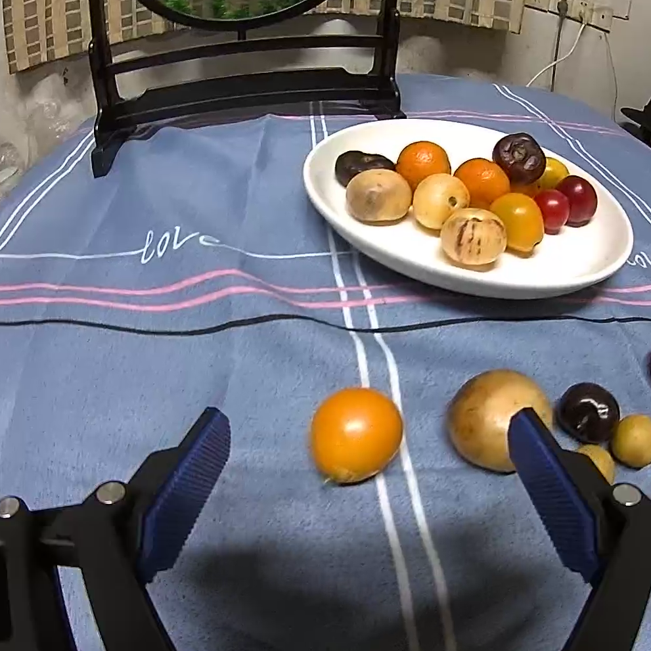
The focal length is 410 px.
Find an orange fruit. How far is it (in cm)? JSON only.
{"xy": [356, 433], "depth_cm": 14.3}
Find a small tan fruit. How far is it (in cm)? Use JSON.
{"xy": [635, 441], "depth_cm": 14.9}
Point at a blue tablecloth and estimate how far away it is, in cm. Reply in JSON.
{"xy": [104, 378], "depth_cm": 17.4}
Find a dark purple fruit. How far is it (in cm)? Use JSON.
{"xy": [587, 412], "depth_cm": 16.1}
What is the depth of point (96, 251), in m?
0.248
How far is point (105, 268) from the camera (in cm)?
23.5
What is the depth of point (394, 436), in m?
0.149
